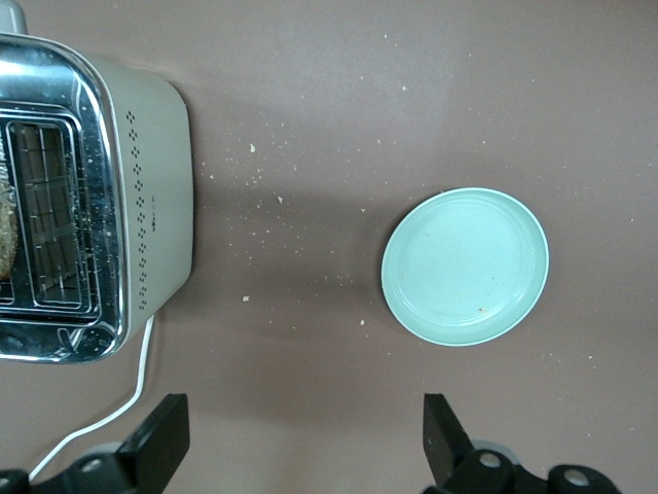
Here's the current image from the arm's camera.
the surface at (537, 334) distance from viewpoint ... 20.7 inches.
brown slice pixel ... (5, 235)
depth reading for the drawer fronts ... Not found.
